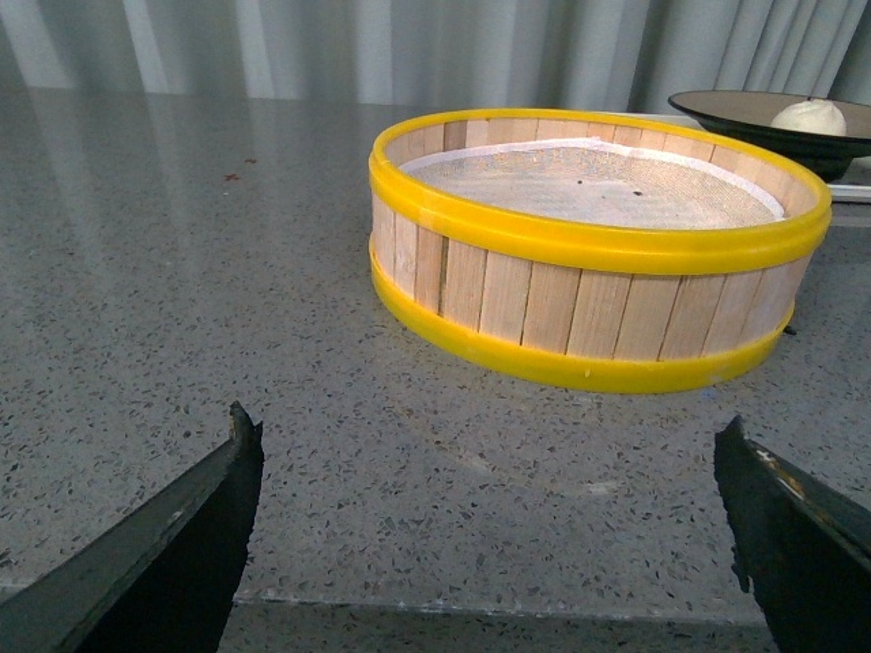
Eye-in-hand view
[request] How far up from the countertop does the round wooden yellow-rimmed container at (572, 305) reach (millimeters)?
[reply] 65mm
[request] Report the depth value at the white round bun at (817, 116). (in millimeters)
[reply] 395mm
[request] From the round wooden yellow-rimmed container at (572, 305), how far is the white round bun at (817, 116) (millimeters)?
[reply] 339mm
